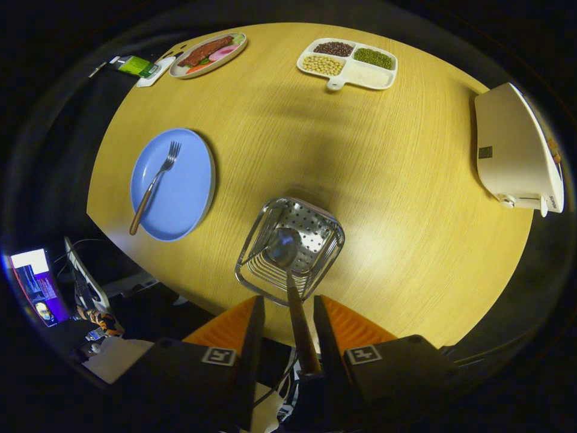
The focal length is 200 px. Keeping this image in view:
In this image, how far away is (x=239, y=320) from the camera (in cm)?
9.8

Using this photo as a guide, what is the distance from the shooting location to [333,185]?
0.817ft

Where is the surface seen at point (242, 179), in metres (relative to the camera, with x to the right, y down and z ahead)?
(-0.066, -0.061, 0.275)

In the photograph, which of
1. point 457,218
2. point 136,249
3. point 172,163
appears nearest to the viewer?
point 457,218

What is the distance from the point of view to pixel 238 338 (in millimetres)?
79

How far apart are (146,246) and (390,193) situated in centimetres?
45.3

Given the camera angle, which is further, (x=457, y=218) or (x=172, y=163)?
(x=172, y=163)

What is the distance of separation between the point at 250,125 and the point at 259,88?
8.8 cm

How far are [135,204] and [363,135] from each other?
42.0 centimetres

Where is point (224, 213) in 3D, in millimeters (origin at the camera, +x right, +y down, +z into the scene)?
(-96, -6, 284)

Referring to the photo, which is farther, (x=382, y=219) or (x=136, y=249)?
(x=136, y=249)

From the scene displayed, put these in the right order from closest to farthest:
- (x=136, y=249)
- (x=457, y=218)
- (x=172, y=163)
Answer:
1. (x=457, y=218)
2. (x=172, y=163)
3. (x=136, y=249)

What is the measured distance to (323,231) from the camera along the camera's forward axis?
24.6cm

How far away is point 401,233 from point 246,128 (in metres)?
0.282

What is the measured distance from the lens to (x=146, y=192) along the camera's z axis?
28.5 cm

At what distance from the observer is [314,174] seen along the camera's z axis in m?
0.253

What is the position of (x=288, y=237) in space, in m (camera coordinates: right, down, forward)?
(0.000, 0.030, 0.249)

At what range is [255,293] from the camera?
0.282 meters

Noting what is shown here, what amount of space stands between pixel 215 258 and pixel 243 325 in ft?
0.724

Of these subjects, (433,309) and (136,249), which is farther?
(136,249)

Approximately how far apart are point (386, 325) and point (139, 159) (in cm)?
55.2

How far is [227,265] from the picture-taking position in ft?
0.950

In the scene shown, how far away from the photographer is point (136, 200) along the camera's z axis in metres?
0.305
